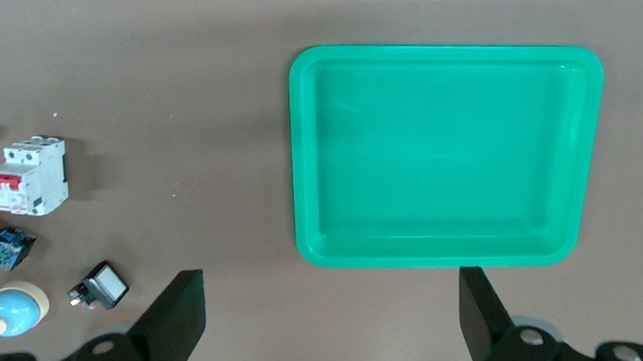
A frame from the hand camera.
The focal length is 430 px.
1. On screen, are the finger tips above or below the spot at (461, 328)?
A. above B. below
A. above
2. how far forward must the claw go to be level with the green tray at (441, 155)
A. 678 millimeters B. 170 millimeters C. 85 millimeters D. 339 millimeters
D. 339 millimeters
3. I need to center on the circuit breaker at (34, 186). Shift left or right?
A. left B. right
A. left
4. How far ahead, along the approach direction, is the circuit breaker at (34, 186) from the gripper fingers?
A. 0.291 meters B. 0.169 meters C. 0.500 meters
A. 0.291 meters
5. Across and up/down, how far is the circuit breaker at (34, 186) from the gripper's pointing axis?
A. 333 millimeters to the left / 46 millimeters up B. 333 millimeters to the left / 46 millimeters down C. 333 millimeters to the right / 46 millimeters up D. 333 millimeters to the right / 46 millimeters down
B. 333 millimeters to the left / 46 millimeters down
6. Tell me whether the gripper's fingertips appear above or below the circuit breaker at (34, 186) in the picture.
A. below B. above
A. below
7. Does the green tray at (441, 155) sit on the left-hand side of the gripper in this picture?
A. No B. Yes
A. No
